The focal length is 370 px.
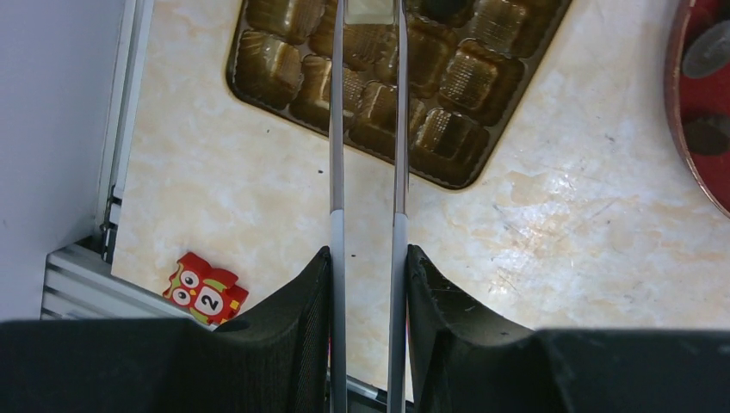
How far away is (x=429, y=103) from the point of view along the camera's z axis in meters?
0.262

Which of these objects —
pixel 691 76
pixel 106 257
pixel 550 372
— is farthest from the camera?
pixel 106 257

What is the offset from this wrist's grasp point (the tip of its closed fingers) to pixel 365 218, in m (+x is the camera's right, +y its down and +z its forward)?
(-0.005, -0.009, 0.169)

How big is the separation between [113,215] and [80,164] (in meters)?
0.059

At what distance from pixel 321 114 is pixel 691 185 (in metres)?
0.280

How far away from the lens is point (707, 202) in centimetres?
27.9

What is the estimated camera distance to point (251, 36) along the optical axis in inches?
9.55

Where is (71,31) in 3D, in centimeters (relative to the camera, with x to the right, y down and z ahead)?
(-24.1, -14.1, 29.6)

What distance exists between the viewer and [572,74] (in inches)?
10.35

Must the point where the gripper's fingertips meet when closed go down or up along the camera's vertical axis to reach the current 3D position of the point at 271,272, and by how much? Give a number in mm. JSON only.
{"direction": "down", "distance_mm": 42}

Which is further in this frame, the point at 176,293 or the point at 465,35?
the point at 176,293

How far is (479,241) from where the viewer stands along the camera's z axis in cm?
31.2

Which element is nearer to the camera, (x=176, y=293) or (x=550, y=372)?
(x=550, y=372)

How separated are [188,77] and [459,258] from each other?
0.883 feet

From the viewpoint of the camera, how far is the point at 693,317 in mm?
309

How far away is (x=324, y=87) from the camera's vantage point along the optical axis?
0.264m

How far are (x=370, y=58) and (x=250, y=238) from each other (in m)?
0.190

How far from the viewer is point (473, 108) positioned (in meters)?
0.263

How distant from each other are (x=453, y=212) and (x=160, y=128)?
0.258 m

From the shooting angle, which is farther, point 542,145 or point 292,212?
point 292,212

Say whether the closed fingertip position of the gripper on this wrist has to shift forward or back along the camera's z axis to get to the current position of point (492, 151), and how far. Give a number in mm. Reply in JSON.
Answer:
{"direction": "forward", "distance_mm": 81}

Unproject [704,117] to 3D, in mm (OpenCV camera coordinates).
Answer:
(222, -59, 244)

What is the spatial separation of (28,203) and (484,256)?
40.3 centimetres

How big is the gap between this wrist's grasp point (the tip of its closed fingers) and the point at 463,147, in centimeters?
13.6

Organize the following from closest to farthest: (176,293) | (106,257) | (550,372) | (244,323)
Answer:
(550,372) < (244,323) < (176,293) < (106,257)

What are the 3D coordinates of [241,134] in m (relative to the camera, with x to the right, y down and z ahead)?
(-0.108, -0.060, 0.308)

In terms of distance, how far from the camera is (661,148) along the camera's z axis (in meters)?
0.271
